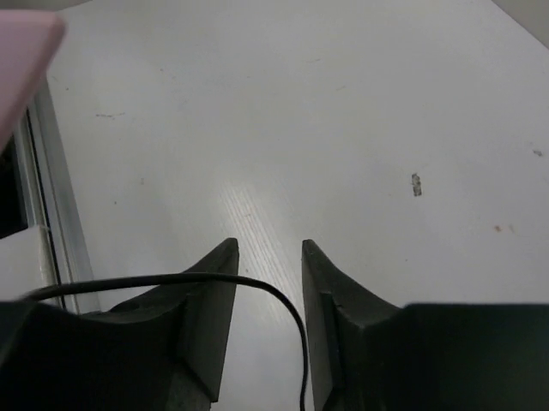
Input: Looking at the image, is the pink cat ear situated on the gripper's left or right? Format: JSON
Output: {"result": "left"}
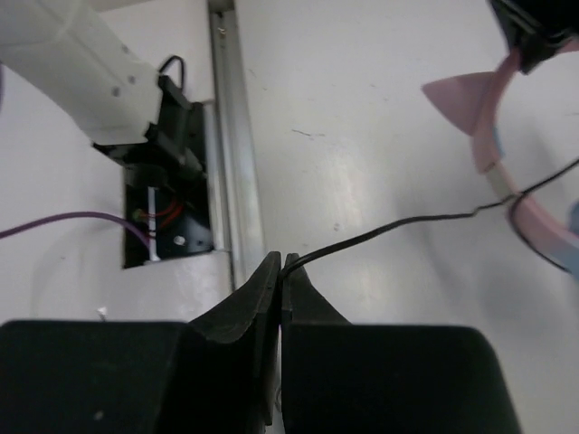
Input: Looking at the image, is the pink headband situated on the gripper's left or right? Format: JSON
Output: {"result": "right"}
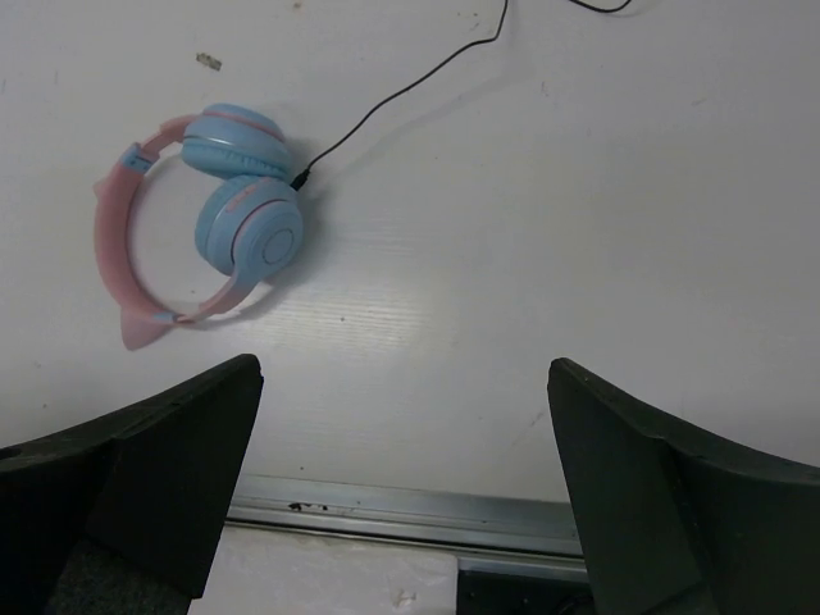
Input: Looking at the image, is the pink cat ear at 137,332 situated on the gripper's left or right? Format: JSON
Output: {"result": "left"}
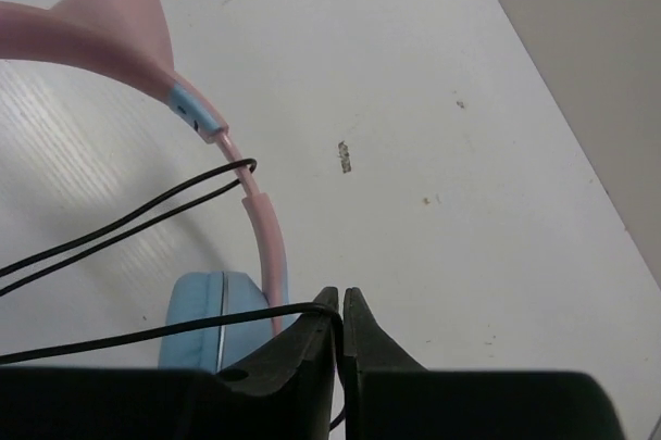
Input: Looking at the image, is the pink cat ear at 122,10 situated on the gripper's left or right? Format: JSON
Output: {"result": "left"}
